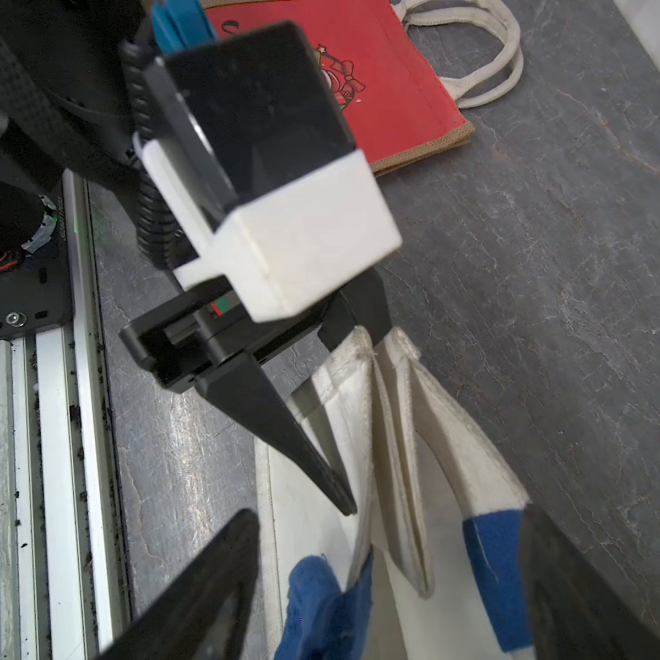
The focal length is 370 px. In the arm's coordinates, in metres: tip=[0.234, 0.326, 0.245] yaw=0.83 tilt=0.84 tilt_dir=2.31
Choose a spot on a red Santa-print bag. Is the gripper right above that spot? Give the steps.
Red Santa-print bag: at (397, 102)
Where the gripper would land: (355, 494)
Offset right in the picture ≈ 0.031 m
Offset up in the picture ≈ 0.375 m
Picture right, in the arm's axes = (cos(yaw), sin(yaw)) = (cos(0.83), sin(0.83)) = (0.675, 0.738)
Picture up, in the arm's axes = (-sin(yaw), cos(yaw)) = (-0.738, 0.675)
Move = offset right · picture right + offset up · picture up = 0.031 · (0.675, 0.738) + 0.375 · (-0.738, 0.675) = (-0.256, 0.276) m
New position = tip + move = (0.234, 0.326) + (-0.256, 0.276) = (-0.022, 0.602) m
Length of the move = √((-0.256)² + 0.276²) = 0.376 m
Lined up (within 0.02 m)? 0.376 ≥ 0.02, so no
